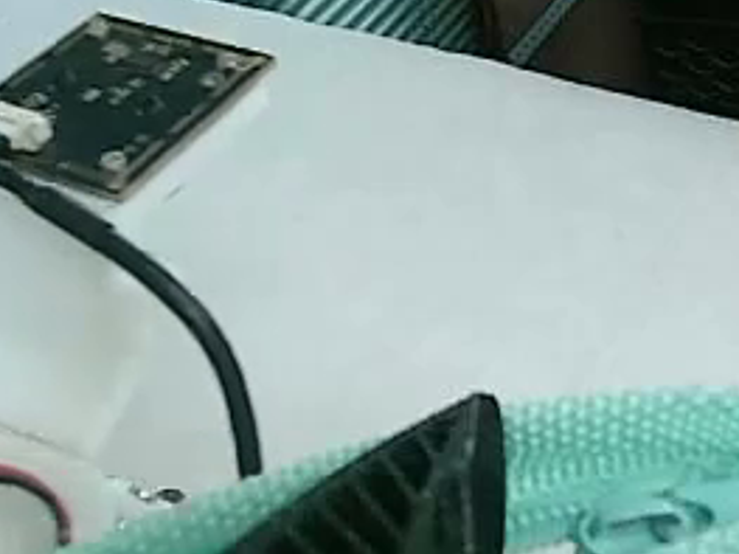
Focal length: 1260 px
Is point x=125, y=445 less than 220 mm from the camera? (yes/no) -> No.
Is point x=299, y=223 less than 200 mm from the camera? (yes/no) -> No.
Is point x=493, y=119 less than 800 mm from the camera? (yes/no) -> Yes.
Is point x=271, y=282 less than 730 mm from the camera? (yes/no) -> Yes.
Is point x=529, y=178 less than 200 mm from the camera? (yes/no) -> No.
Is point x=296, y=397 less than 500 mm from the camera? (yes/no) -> Yes.
